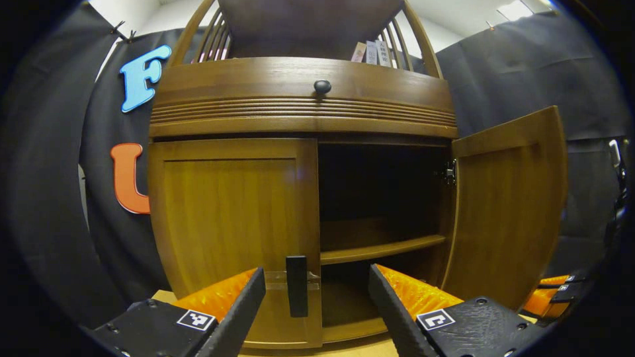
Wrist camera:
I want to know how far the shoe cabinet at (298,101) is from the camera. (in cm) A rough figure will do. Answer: 28 centimeters
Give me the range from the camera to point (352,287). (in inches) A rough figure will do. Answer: 22 inches
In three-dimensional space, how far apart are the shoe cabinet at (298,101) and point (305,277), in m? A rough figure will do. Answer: 0.29 meters
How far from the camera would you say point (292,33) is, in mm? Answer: 587 millimeters
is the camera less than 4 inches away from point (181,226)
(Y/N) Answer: N
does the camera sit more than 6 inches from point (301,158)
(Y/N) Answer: Y
